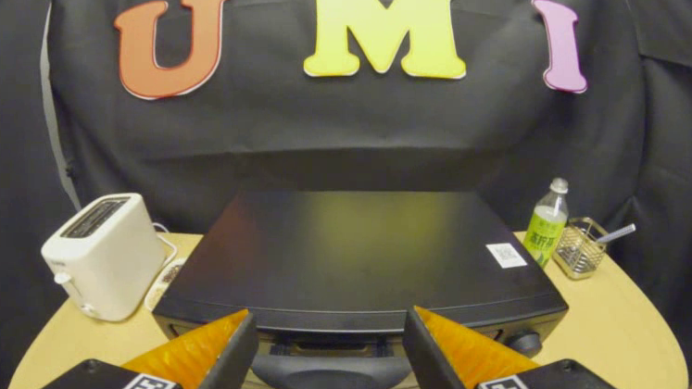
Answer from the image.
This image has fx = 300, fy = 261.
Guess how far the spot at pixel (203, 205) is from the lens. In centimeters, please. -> 64.2
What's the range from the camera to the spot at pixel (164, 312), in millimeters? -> 165
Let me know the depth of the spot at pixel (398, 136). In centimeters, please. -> 61.2
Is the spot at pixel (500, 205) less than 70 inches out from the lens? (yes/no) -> yes
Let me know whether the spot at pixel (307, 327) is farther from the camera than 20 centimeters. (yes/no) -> no
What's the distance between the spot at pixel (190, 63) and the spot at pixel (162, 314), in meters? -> 0.599
